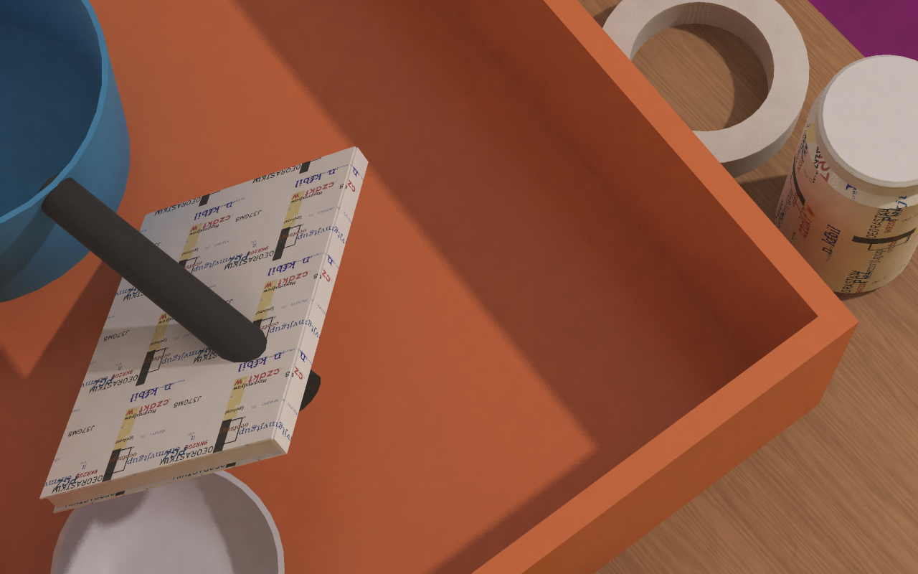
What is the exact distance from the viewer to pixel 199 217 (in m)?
1.096

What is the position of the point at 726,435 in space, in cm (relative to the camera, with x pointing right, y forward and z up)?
(12.3, 100.8, -6.9)

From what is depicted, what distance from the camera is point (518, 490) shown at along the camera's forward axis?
3.565 ft

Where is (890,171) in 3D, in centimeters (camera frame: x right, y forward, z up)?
(19.8, 100.5, 5.3)

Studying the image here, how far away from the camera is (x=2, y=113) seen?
3.797 ft

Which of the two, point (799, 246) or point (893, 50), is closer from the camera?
point (799, 246)

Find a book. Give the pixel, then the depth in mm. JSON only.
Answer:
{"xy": [178, 383], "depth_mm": 1002}

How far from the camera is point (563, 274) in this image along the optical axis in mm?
1129

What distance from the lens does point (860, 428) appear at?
43.37 inches

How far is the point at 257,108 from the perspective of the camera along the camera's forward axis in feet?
3.815

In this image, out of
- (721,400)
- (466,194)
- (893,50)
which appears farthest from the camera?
(893,50)

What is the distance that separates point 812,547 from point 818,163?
0.635ft

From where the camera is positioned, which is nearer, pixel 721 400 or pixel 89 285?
pixel 721 400

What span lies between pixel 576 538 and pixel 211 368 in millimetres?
183

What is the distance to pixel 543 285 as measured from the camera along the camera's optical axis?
1.126 meters

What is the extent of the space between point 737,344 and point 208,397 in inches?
11.32

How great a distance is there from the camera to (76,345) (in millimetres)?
1114

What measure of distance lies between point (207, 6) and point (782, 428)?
38.3 centimetres
